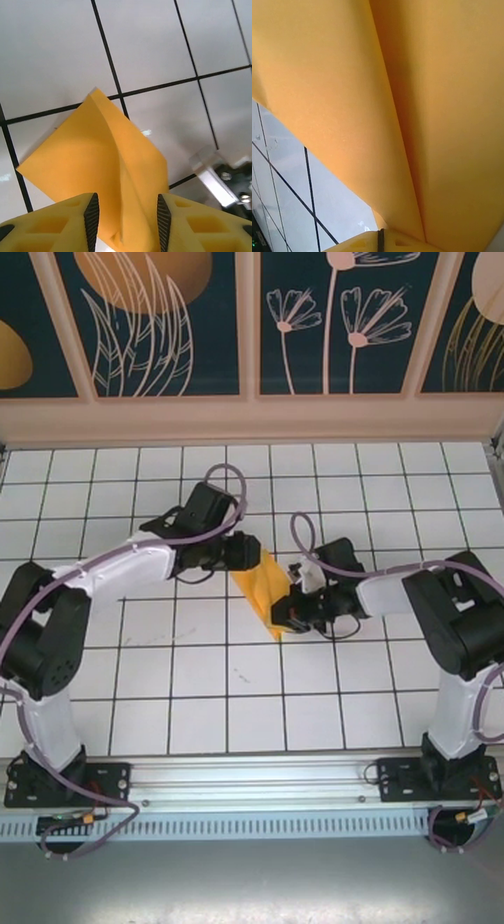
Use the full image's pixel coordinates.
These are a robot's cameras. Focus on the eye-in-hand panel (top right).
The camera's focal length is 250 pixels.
The side of the gripper that the sheet at x=460, y=91 is on is the right.
The sheet at x=460, y=91 appears at a camera distance of six centimetres.
To point straight at the sheet at x=460, y=91, the robot's hand shifts in its camera picture up.
